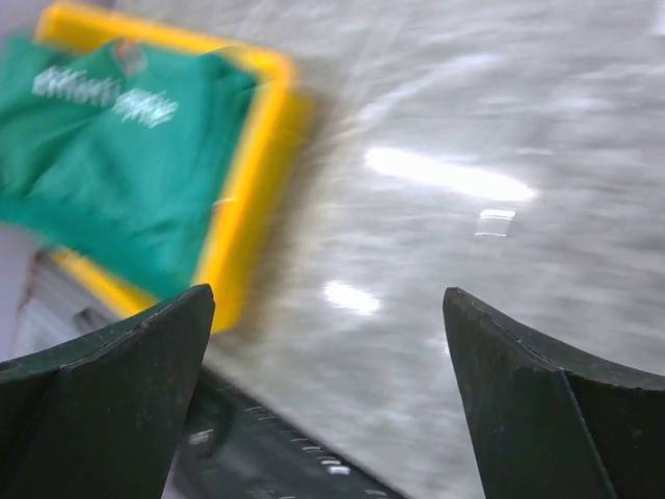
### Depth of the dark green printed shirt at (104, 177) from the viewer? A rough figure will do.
41 centimeters.

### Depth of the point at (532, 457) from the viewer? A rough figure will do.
8 centimeters.

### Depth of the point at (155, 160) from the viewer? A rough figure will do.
38 centimeters.

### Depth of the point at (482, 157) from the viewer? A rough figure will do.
28 centimeters.

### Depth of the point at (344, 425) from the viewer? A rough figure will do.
32 centimeters.

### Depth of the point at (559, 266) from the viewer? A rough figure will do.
25 centimeters.

